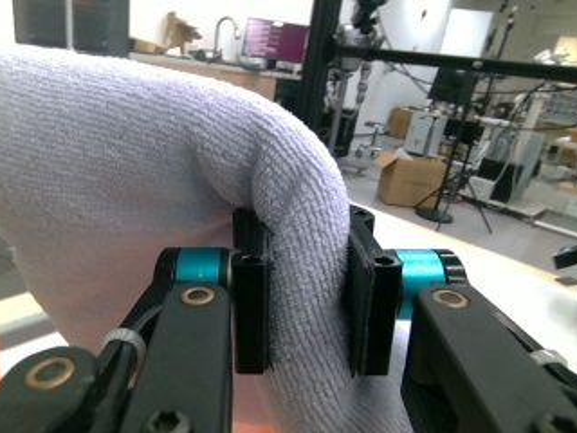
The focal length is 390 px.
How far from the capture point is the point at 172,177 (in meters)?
0.091

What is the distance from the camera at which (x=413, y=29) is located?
14.140 feet

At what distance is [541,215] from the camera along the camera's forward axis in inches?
132.94

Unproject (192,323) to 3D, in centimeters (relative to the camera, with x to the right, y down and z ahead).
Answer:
(-1.5, 1.7, 6.2)

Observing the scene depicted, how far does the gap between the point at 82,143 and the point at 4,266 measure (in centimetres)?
178.1

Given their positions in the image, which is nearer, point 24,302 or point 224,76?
point 24,302

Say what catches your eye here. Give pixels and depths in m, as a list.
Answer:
- towel (114,172): 0.089 m

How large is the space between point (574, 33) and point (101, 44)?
4.613m

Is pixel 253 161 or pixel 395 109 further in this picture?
pixel 395 109

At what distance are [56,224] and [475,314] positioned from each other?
0.306 ft

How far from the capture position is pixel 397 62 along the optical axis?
4.468 feet

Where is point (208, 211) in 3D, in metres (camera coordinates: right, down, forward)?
(-0.020, -0.001, 0.097)

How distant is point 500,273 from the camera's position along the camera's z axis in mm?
649

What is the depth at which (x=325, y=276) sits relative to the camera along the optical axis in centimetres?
8.4

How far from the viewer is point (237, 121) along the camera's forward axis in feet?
0.284

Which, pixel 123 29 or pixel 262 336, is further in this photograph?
pixel 123 29

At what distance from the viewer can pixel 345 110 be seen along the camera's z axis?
4.331m

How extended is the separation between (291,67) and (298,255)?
4.122m
